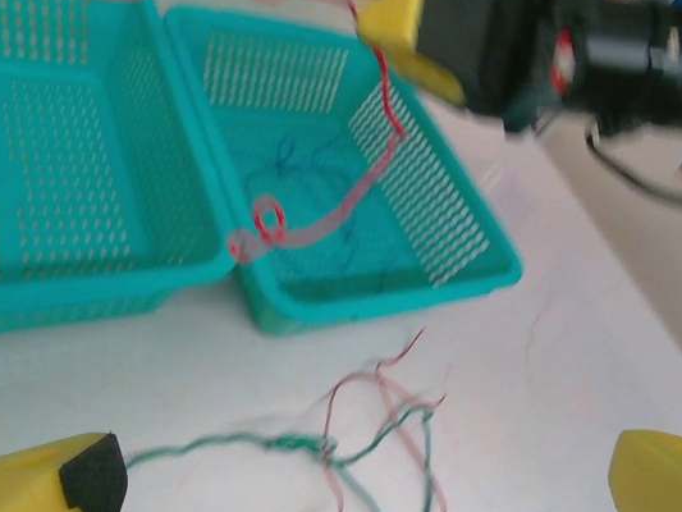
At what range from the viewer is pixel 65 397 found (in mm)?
340

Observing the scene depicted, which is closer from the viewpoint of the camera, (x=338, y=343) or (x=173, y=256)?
(x=173, y=256)

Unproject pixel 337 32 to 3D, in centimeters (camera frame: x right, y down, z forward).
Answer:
(-0.4, -24.9, 56.7)

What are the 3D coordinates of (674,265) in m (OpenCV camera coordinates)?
(0.511, 0.015, 0.746)

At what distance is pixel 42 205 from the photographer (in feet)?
1.353

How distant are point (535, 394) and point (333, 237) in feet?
0.880

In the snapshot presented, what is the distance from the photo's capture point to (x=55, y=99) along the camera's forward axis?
0.481 meters

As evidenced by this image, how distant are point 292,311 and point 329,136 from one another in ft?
1.129

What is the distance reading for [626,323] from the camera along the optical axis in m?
0.659

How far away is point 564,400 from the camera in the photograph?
52.9 centimetres

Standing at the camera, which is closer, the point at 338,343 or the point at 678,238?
the point at 338,343

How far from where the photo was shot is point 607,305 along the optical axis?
66.5 centimetres

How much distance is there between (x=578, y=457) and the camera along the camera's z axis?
0.489 metres

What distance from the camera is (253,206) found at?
506 mm

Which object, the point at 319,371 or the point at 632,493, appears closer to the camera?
the point at 632,493

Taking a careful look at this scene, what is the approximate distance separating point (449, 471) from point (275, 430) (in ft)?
0.515

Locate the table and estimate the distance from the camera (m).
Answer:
(587, 347), 0.596 m

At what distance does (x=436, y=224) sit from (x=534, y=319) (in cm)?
17.8
